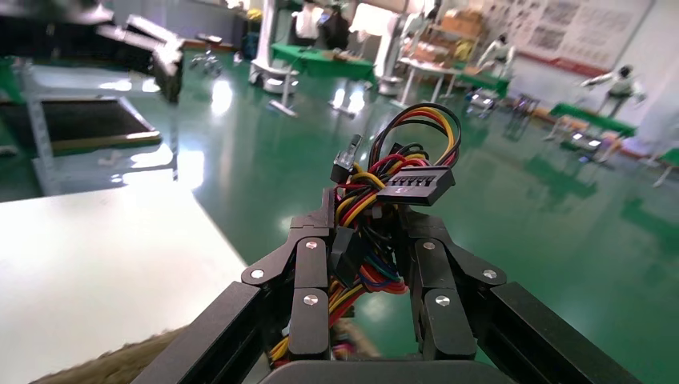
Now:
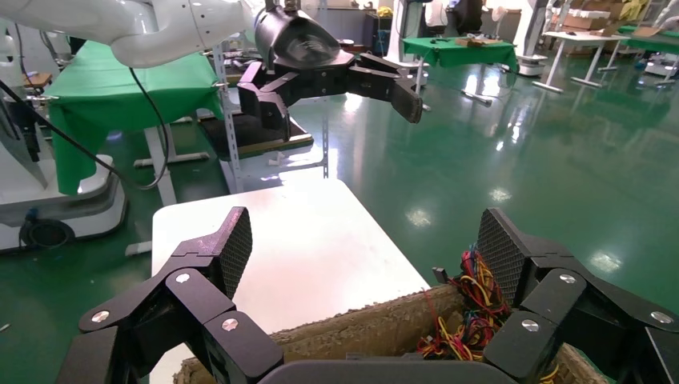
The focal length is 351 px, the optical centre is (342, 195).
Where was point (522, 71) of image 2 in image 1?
[382, 90]
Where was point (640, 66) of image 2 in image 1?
[468, 97]
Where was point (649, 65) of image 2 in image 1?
[474, 98]
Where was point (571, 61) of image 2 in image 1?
[420, 86]
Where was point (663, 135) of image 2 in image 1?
[483, 154]
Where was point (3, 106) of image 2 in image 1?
out of view
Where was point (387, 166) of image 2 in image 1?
[252, 172]
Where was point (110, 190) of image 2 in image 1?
out of view
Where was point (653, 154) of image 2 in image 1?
[477, 169]
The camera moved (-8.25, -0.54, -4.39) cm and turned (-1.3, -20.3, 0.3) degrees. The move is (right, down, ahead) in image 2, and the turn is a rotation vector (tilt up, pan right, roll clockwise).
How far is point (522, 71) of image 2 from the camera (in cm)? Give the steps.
In image 1: (382, 90)
Lens distortion: small
Without the rotation = (382, 90) rotated by (1.3, 20.3, -0.3) degrees = (520, 68)
Disparity in y = 68 − 71 = -3 px, too small to triangulate
Depth ≈ 512.3 cm
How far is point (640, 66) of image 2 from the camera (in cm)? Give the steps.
In image 1: (468, 97)
Lens distortion: small
Without the rotation = (468, 97) rotated by (1.3, 20.3, -0.3) degrees = (638, 63)
Disparity in y = 63 − 66 = -3 px, too small to triangulate
Depth ≈ 543.6 cm
